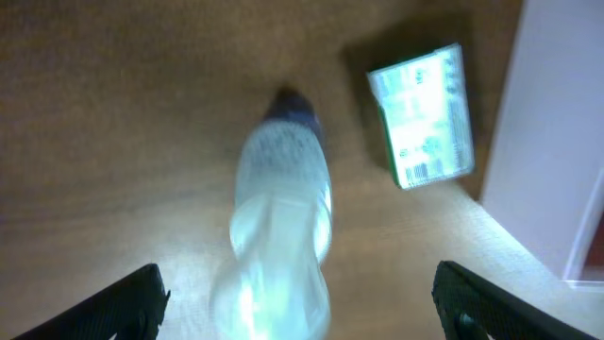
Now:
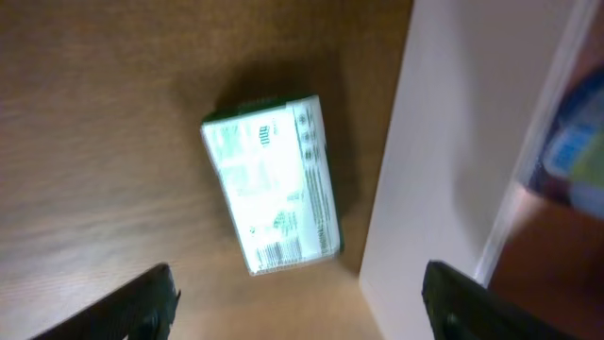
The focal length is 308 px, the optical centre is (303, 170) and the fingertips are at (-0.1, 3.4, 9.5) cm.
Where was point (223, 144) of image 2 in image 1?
[388, 85]
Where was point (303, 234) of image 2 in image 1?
[444, 156]
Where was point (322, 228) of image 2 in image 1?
[460, 150]
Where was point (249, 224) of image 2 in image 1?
[403, 147]
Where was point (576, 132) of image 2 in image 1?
out of view
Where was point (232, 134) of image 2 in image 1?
[395, 77]
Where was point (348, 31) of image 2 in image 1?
out of view
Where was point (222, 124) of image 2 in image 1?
[388, 70]
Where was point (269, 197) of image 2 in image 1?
[420, 125]
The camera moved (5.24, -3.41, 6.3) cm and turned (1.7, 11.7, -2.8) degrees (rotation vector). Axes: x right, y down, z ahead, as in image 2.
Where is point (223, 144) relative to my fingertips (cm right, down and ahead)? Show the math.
Same point in image 1: (388, 85)
Lens distortion: small
Corrected for the turn = (388, 85) rotated by (-1.7, -11.7, 2.8) degrees = (326, 100)
Disparity in x = 326 - 223 = 103 px
Pixels from centre = 326 - 303 = 23 px
Depth = (focal length × move right - pixels from centre × move ahead) / disparity = (308 × 5.24 - 23 × 6.3) / 103 = (1613.92 - 144.9) / 103 = 1469.02 / 103 = 14.3 cm
Right of the camera = (x - centre x) × depth / focal length = (223 - 303) × 14.3 / 308 = -3.7 cm
Down from the camera = (y - centre y) × depth / focal length = (144 - 170) × 14.3 / 308 = -1.2 cm
Offset = (right, down, depth) - fingertips = (-3.7, -1.2, 14.3) - (-0.1, 3.4, 9.5) = (-3.6, -4.6, 4.8) cm
Would closing now pinch that exact spot? no
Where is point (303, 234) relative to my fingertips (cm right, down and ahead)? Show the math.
Same point in image 1: (444, 156)
Lens distortion: small
Corrected for the turn = (444, 156) rotated by (-1.7, -11.7, 2.8) degrees = (374, 171)
Disparity in x = 374 - 303 = 71 px
Pixels from centre = 374 - 303 = 71 px
Depth = (focal length × move right - pixels from centre × move ahead) / disparity = (308 × 5.24 - 71 × 6.3) / 71 = (1613.92 - 447.3) / 71 = 1166.62 / 71 = 16.4 cm
Right of the camera = (x - centre x) × depth / focal length = (303 - 303) × 16.4 / 308 = 0.0 cm
Down from the camera = (y - centre y) × depth / focal length = (234 - 170) × 16.4 / 308 = 3.4 cm
Offset = (right, down, depth) - fingertips = (0.0, 3.4, 16.4) - (-0.1, 3.4, 9.5) = (0.1, 0.0, 6.9) cm
Would closing now pinch that exact spot? no
